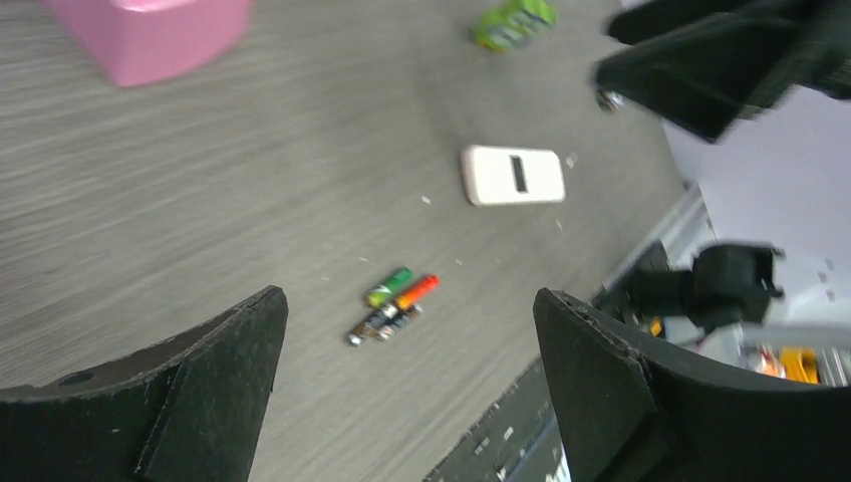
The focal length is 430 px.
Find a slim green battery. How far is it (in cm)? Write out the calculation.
Pixel: (382, 293)
Edge pixels: (367, 304), (411, 272)
Size in the image = √((411 − 367)² + (304 − 272)²) = 54 px
Physical size ≈ 4.4 cm
Distance from the camera = focal length × physical size / size in the image = 430 × 4.4 / 54 = 35.0 cm
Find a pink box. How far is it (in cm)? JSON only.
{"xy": [149, 39], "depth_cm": 22.0}
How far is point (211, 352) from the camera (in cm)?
9.1
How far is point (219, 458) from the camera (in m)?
0.095
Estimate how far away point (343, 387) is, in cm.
30.4
